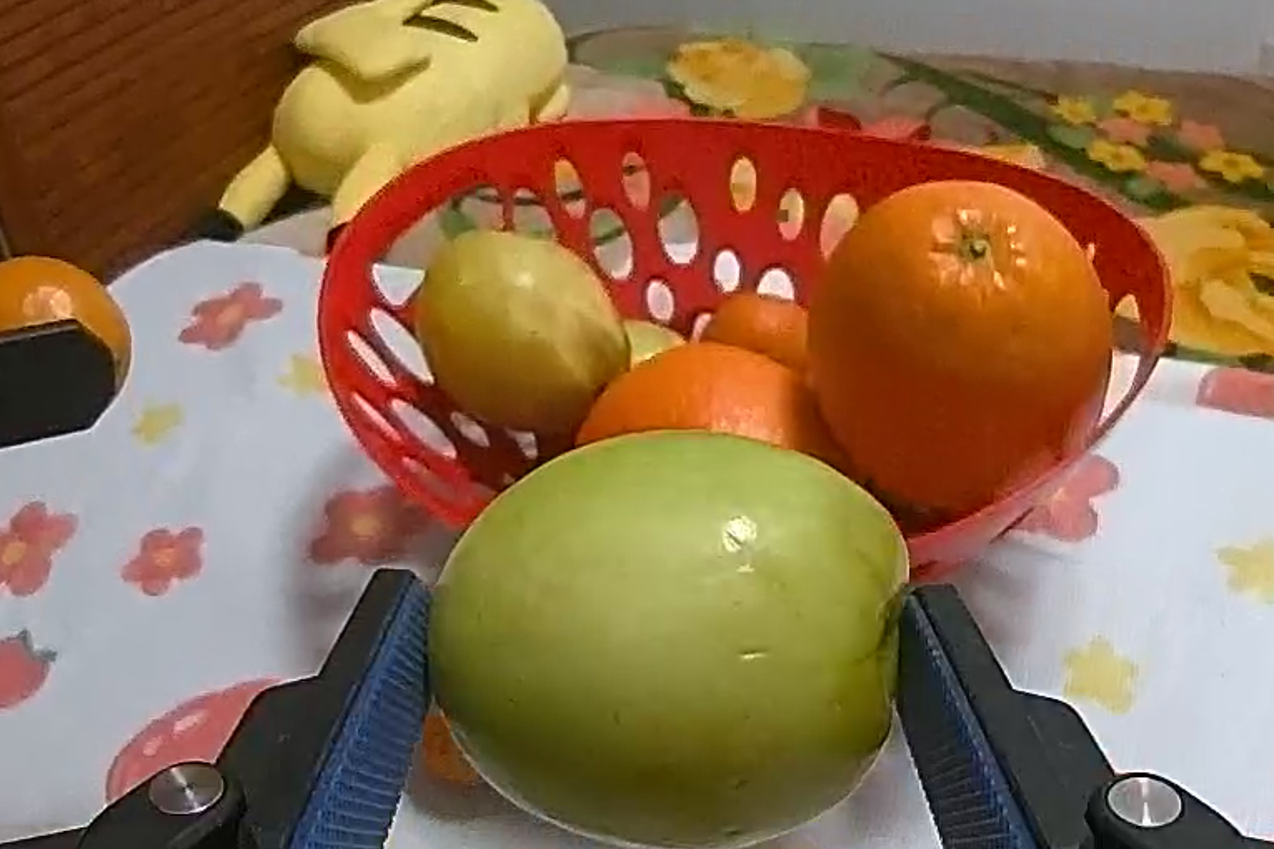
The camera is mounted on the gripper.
For the red perforated basket located at x=656, y=175 to get to the yellow plush toy, it must be dragged across the image to the left.
Relative to the yellow plush toy, the red perforated basket located at x=656, y=175 in camera depth is closer.
Left/right direction to push the yellow plush toy to the yellow-green fruit located at x=666, y=618: right.
toward the yellow-green fruit located at x=666, y=618, the camera-relative depth direction for the red perforated basket located at x=656, y=175: closer
Toward the yellow plush toy, the yellow-green fruit located at x=666, y=618 must move in the image in this vertical direction: up.
Sliding the red perforated basket located at x=656, y=175 over to the yellow-green fruit located at x=666, y=618 would move it in the image in this vertical direction: down.
